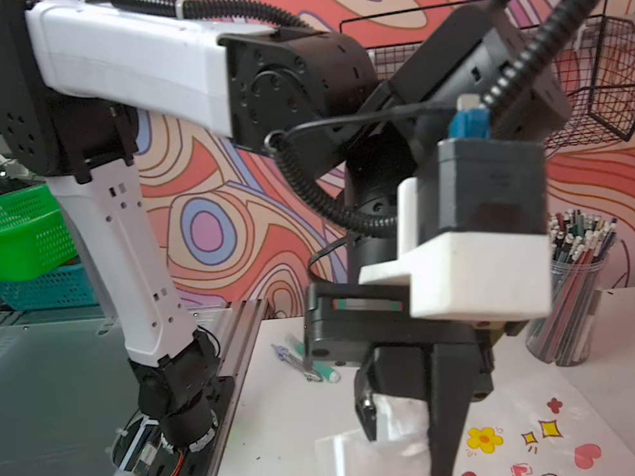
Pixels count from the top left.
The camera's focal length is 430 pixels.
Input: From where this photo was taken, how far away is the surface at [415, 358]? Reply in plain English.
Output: Close to 176 mm.
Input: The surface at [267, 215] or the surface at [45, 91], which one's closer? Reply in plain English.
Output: The surface at [45, 91], it seems.
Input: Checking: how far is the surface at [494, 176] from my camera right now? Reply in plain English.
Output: The surface at [494, 176] sits about 119 mm away.
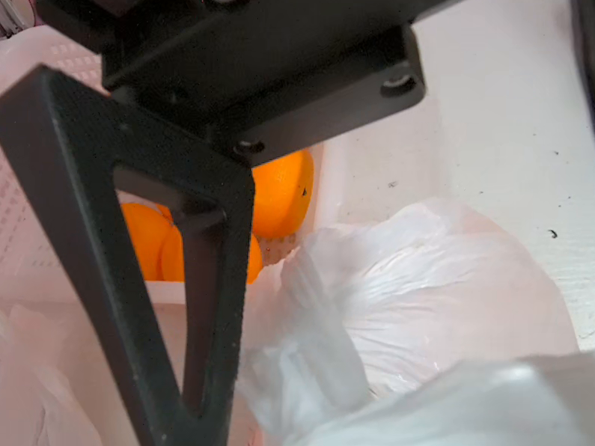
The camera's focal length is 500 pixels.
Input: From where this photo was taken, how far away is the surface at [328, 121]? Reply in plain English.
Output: Close to 126 mm.
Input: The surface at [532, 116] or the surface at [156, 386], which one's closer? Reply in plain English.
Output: The surface at [156, 386], it seems.
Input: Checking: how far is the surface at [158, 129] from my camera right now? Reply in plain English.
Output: The surface at [158, 129] sits about 110 mm away.
